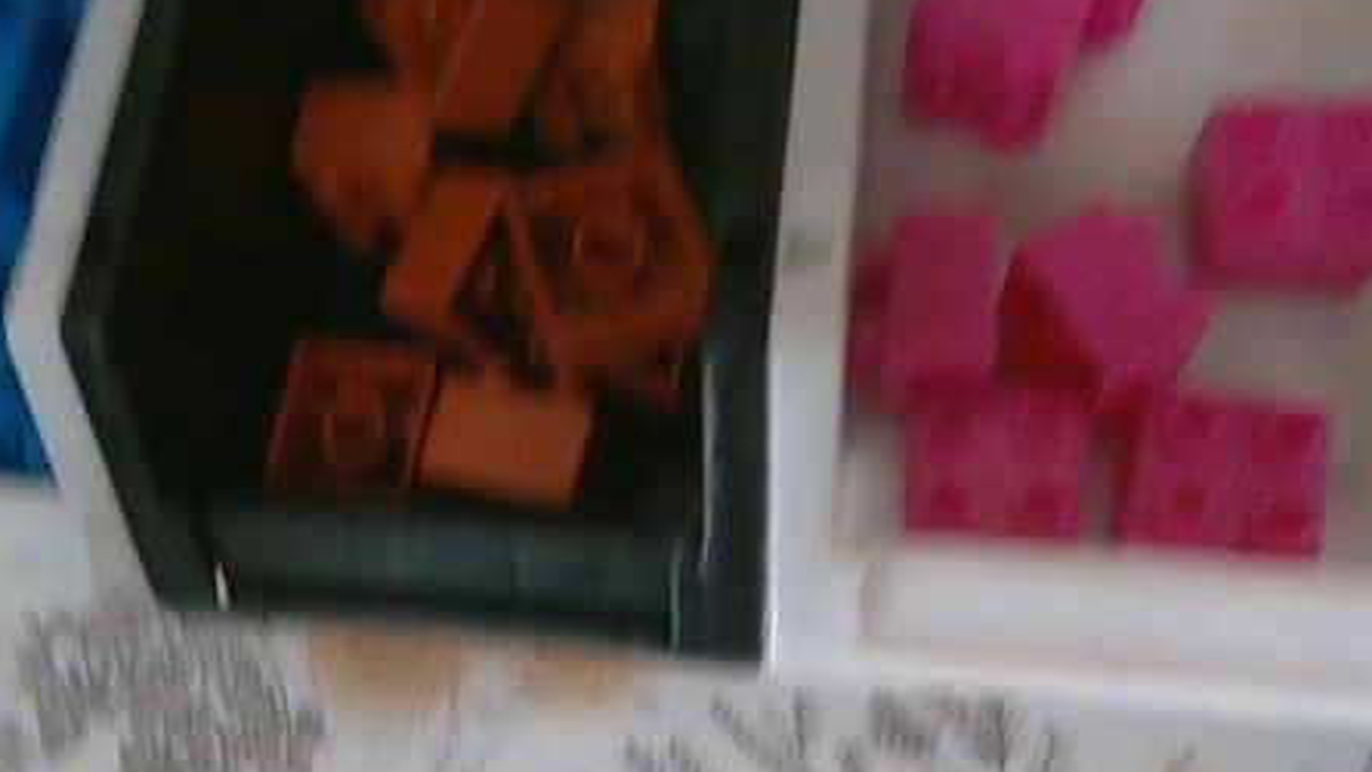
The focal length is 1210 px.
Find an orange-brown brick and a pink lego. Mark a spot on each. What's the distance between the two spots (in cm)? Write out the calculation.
Orange-brown brick: at (505, 443), depth ≈ 23.1 cm
Pink lego: at (1296, 180), depth ≈ 22.4 cm
Gap in the image plane ≈ 15.6 cm
Depth gap = 23.1 - 22.4 = 0.7 cm
Distance = sqrt(gap in the image plane^2 + depth gap^2) = sqrt(15.6^2 + 0.7^2) = 15.6 cm
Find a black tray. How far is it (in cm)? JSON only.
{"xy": [208, 264], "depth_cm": 23.1}
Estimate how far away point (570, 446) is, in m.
0.23
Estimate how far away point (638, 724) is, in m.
0.25
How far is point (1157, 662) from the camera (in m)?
0.19
